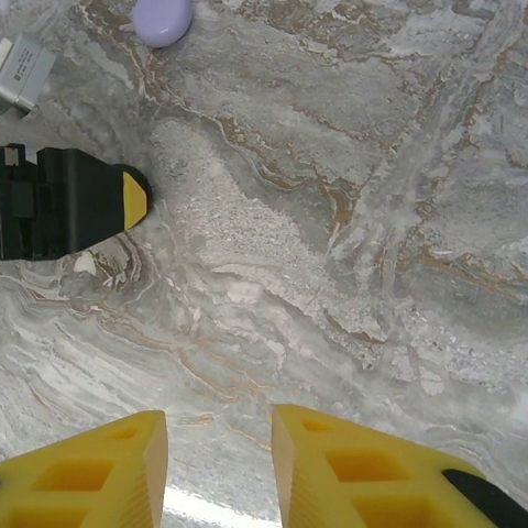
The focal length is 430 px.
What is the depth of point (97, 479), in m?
0.071
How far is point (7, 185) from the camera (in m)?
0.225
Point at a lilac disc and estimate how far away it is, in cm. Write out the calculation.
Location: (162, 21)
Edge pixels: (133, 23), (190, 23)
Span in the image = 190 - 133 = 57 px
Actual span: about 4.6 cm
Distance = focal length * actual span / span in the image = 430 * 4.6 / 57 = 34.7 cm
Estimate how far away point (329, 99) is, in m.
0.292
